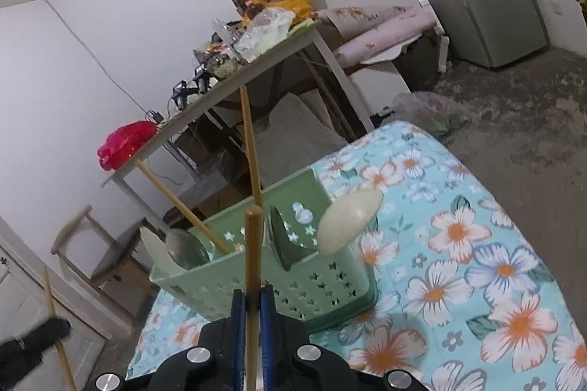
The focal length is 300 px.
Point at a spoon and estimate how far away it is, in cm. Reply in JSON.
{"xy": [187, 248], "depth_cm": 25.2}
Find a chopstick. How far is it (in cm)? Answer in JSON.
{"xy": [253, 255], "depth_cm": 10.9}
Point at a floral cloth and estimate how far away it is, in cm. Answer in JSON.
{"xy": [492, 293], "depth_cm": 18.0}
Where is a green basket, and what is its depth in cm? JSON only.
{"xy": [315, 288], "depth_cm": 25.2}
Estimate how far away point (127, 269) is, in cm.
139.8
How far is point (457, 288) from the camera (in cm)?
20.8
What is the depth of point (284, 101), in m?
1.501
